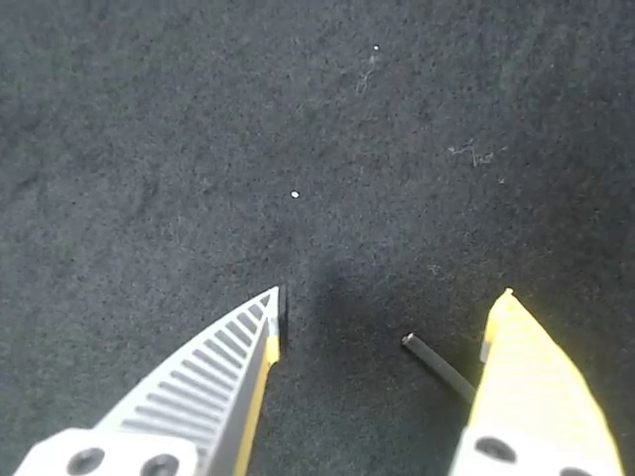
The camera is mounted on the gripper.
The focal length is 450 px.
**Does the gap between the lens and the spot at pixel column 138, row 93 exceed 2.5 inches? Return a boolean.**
True

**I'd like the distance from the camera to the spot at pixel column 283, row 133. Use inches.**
It's roughly 5.5 inches from the lens.

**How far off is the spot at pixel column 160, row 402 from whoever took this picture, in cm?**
Roughly 8.5 centimeters from the viewpoint.

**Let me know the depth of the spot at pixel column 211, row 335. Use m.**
About 0.104 meters.

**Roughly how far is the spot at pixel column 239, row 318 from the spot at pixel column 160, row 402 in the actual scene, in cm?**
Around 3.0 centimeters, point to point.

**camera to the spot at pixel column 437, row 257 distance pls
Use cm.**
14.3 centimeters, roughly.

